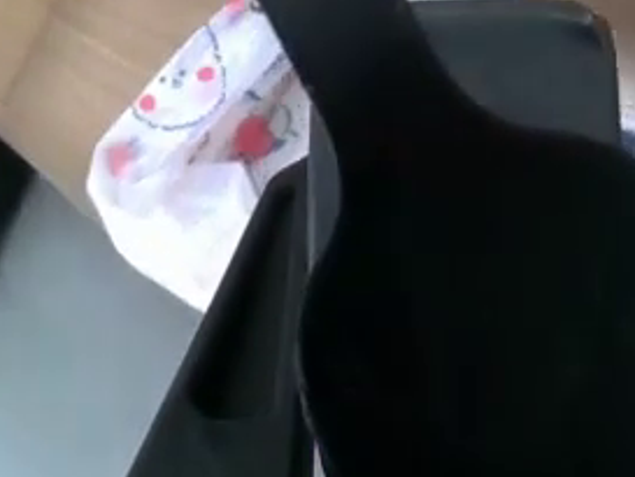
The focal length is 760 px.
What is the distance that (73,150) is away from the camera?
2.291ft

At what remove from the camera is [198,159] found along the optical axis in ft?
1.702

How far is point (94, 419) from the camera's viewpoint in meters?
1.737

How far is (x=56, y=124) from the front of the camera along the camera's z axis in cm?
72.9

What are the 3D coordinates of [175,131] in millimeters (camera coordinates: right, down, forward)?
(-92, -71, 507)

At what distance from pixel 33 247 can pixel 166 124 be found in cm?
170.8

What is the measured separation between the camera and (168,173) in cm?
51.3

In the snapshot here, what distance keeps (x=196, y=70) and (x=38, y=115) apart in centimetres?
31.8

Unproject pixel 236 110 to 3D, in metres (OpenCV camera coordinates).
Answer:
(-0.053, -0.087, 0.515)

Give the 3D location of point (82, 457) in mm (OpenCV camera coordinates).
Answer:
(-516, 486, 1730)

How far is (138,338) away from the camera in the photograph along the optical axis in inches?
67.82

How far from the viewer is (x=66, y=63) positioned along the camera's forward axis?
0.752m

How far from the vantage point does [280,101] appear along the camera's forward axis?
0.526m

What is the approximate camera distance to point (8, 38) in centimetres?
78.1
